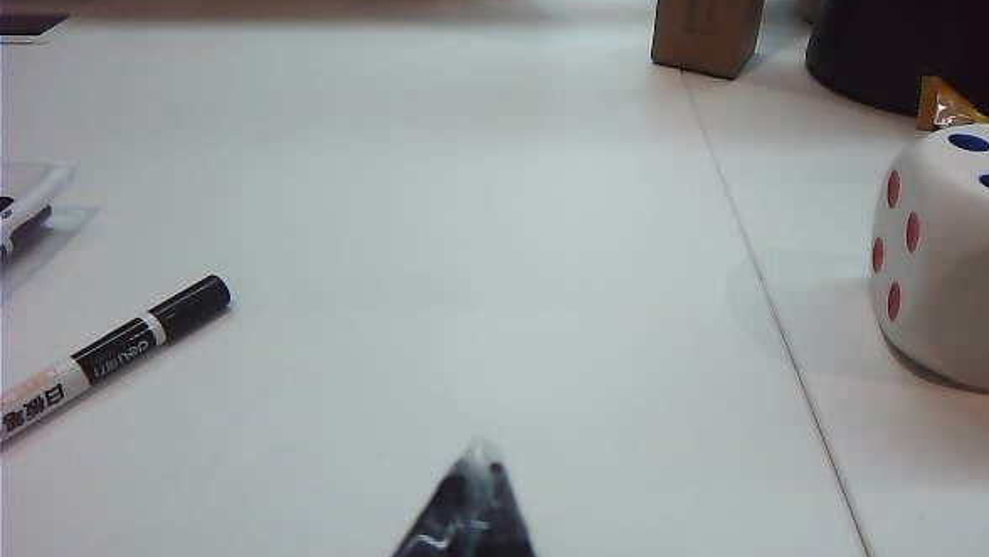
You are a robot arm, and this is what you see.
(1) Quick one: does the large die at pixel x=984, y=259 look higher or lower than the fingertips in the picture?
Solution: In the picture, the large die at pixel x=984, y=259 appears higher than the fingertips.
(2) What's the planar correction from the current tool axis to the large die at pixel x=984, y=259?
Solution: Move the gripper 16.3 centimetres to the right and 8.7 centimetres down.
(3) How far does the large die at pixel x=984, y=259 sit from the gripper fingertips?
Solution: Distance is 24.6 centimetres.
